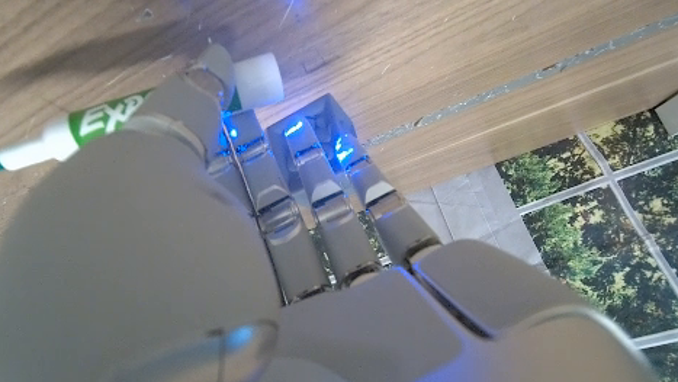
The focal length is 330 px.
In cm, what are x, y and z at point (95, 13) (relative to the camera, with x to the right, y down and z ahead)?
(-9.9, -6.5, 12.4)

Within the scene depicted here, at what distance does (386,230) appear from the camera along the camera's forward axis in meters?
0.117

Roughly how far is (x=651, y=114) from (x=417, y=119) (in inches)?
17.08

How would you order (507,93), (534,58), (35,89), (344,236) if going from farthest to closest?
(507,93) > (534,58) > (35,89) > (344,236)

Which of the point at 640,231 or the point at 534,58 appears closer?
the point at 534,58

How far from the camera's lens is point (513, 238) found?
1.712 ft

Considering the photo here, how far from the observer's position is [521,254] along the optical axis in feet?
1.683

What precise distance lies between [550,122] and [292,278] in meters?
0.447

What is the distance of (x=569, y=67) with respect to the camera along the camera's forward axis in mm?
313

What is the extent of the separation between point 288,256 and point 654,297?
56.3 cm

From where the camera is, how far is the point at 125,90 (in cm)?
16.3

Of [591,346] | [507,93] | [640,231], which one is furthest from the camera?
[640,231]

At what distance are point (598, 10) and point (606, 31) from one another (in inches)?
1.46

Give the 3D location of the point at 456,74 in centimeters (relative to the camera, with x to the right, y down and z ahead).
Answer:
(8.6, -7.9, 26.1)

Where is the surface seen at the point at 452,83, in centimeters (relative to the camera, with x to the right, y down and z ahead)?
(8.6, -7.6, 27.1)

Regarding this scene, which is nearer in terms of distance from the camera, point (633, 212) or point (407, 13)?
point (407, 13)

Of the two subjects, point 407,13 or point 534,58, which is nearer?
point 407,13

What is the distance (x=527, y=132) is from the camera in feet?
1.502

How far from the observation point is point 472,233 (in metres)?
0.535

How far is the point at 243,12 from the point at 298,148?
0.062 m

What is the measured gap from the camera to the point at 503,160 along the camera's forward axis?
0.547m

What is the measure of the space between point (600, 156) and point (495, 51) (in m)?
0.386

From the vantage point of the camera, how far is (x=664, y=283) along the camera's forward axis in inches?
18.53
